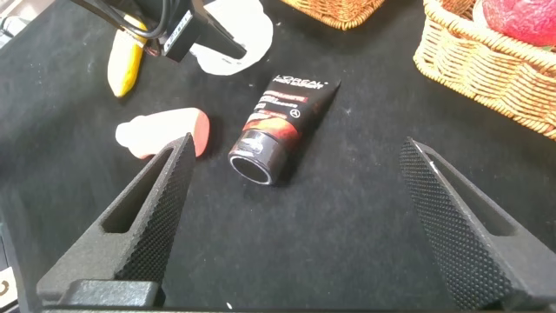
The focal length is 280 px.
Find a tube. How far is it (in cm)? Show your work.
Position in the image: (290, 108)
Opposite edges: (256, 106), (301, 135)
Span in pixels = √((301 − 256)² + (135 − 106)²) = 54 px
Actual span ≈ 5.2 cm
Depth = focal length × actual span / span in pixels = 280 × 5.2 / 54 = 27.0 cm
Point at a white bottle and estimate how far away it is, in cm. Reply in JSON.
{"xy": [143, 135], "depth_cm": 31.1}
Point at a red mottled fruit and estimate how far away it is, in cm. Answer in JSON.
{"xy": [522, 18], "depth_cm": 17.0}
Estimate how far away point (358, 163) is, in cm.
25.2
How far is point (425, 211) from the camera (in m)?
0.103
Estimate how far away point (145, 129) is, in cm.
31.2
